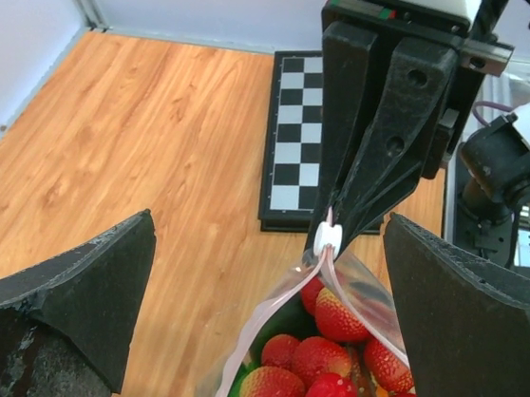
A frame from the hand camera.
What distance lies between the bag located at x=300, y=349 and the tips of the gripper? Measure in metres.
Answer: 0.155
